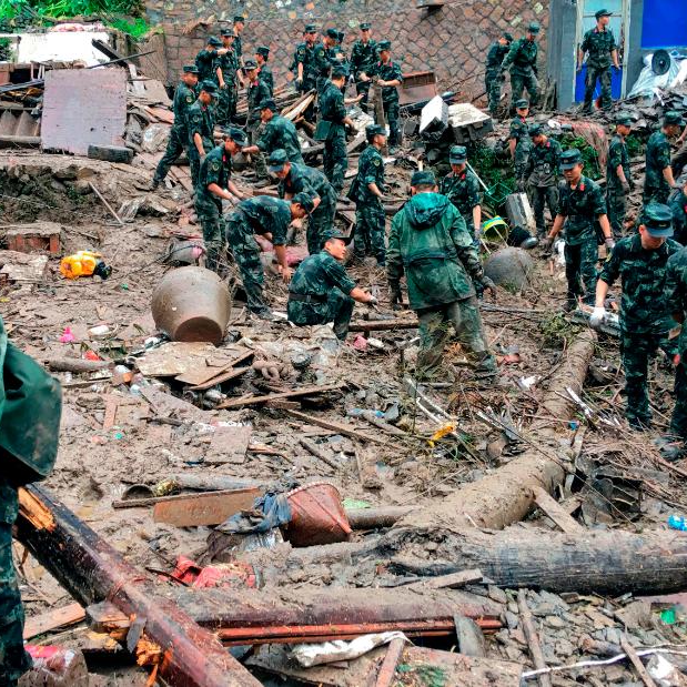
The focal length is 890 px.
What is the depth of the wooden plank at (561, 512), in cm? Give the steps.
Edges: (531, 488), (577, 533)
Physical size ≈ 33.2 cm
Size in pixels = √((577 − 531)² + (533 − 488)²) = 64 px
Depth = focal length × physical size / size in pixels = 890 × 33.2 / 64 = 461.7 cm
